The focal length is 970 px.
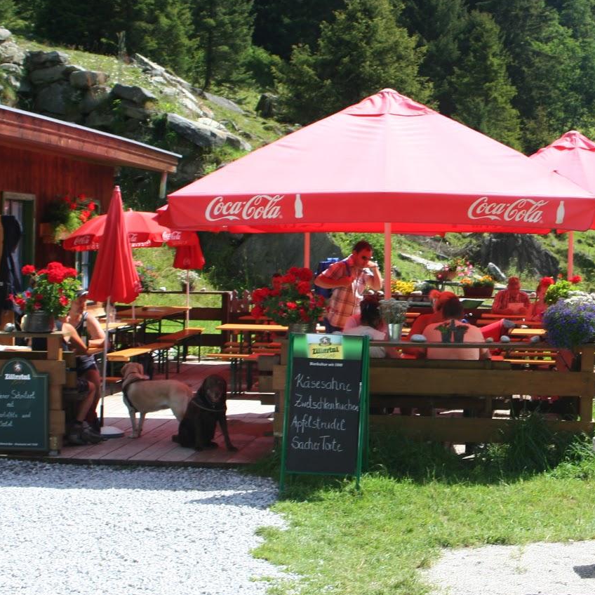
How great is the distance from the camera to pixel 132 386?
26.5 feet

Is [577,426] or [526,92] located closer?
[577,426]

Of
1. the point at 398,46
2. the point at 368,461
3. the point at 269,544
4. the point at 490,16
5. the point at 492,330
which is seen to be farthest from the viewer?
the point at 490,16

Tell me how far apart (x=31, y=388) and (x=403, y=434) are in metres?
2.90

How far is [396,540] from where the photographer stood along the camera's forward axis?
17.9 ft

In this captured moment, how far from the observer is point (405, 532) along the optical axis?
5.67 m

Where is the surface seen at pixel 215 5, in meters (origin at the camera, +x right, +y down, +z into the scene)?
(-3.61, -12.93, 42.52)

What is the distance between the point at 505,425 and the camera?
7.35 metres

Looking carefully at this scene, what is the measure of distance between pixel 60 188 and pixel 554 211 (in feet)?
31.7

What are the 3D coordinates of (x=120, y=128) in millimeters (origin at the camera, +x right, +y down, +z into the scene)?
(-4948, -4712, 26867)

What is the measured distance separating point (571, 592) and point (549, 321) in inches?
121

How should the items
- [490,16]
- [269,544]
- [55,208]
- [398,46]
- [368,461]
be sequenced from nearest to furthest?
1. [269,544]
2. [368,461]
3. [55,208]
4. [398,46]
5. [490,16]

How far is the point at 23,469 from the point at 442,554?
3.51 meters

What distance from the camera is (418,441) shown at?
7349 millimetres

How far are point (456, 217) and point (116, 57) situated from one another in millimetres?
27850

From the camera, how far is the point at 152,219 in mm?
12579

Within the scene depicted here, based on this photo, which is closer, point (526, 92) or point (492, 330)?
point (492, 330)

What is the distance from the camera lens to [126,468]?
7462 mm

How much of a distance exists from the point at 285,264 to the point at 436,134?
16293 mm

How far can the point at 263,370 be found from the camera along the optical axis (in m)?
7.73

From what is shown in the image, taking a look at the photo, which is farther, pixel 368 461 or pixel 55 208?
pixel 55 208

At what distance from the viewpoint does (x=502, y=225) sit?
7.24 meters

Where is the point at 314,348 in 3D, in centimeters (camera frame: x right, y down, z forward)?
(12, 35, 675)
